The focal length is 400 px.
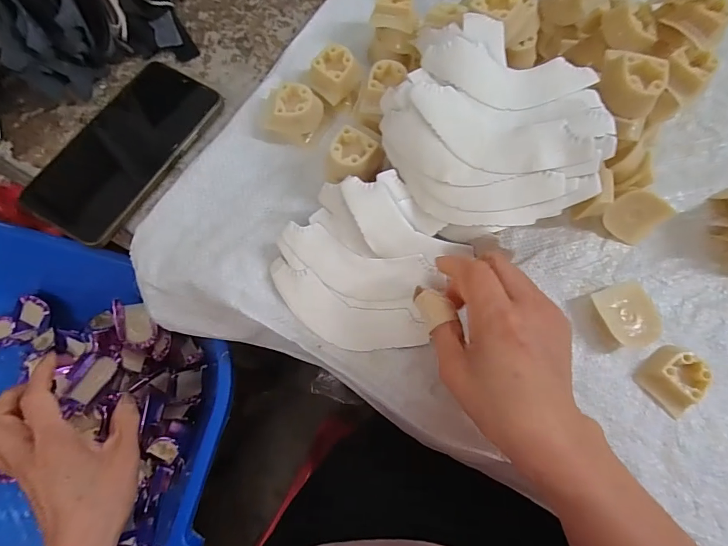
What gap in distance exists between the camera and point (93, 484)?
26.9 centimetres

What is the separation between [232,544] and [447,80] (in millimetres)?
947

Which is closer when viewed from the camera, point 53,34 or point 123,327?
point 53,34

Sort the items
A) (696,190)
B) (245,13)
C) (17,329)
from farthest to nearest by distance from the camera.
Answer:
1. (17,329)
2. (245,13)
3. (696,190)

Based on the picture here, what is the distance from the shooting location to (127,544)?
0.45 m

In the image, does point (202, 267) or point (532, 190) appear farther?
point (202, 267)

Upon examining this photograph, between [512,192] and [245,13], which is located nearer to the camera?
[512,192]

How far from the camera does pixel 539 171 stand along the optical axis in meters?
0.25

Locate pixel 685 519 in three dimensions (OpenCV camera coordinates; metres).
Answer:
(0.215, 0.164, 0.268)

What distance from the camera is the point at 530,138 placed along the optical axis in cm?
25.0

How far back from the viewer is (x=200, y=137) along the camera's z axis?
0.34 metres

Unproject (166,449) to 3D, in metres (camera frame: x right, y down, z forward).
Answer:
(-0.200, 0.179, 0.406)

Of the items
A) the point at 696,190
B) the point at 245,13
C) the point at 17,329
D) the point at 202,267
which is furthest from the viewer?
the point at 17,329

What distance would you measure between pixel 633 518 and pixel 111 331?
0.47 m

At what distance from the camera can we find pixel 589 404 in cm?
28.7

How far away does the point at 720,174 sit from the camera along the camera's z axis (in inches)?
13.73

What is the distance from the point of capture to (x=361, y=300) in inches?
11.35

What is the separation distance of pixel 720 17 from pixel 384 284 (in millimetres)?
303

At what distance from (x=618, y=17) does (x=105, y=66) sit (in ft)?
1.39

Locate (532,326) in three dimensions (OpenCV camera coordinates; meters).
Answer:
(0.085, 0.027, 0.202)

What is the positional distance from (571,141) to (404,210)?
0.11 meters

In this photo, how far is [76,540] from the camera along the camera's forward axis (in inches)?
10.11

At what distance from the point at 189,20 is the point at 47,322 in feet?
1.27
